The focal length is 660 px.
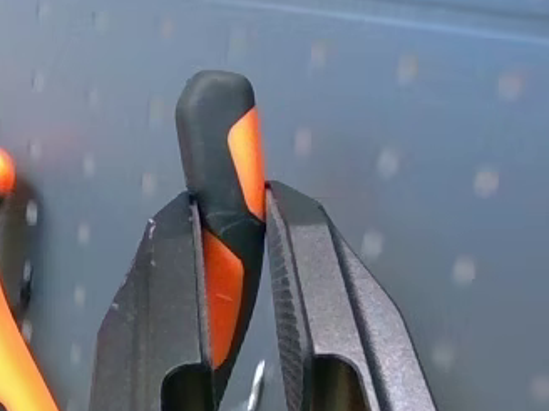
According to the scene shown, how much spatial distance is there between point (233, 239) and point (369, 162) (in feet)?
0.269

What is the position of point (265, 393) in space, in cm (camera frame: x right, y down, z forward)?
(-0.3, 6.1, 22.0)

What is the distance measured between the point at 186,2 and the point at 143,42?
0.80 inches

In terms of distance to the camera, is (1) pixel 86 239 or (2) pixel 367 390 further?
(1) pixel 86 239

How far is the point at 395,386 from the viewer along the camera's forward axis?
0.083 metres

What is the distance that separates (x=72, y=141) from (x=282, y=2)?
0.301ft

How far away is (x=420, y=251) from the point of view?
191 mm

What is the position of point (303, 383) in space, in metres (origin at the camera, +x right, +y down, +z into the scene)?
(0.004, 0.024, 0.090)

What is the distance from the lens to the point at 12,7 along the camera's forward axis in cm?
23.0

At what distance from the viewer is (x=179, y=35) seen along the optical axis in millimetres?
206

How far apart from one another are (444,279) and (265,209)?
0.282 feet

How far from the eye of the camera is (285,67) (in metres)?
0.197

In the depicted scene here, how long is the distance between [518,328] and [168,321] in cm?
12.4

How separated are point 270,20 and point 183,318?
12.7 cm

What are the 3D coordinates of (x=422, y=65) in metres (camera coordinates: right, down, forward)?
(0.040, -0.038, 0.182)

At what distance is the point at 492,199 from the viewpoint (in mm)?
183

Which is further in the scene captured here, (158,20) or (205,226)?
(158,20)

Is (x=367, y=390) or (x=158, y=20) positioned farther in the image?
(x=158, y=20)

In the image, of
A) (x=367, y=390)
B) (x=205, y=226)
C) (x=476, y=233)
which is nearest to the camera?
(x=367, y=390)

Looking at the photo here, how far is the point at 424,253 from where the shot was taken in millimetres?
191

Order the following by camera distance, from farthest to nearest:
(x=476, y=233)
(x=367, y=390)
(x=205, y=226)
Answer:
(x=476, y=233), (x=205, y=226), (x=367, y=390)

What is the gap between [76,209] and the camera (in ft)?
0.773

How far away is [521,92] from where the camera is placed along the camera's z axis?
175 millimetres
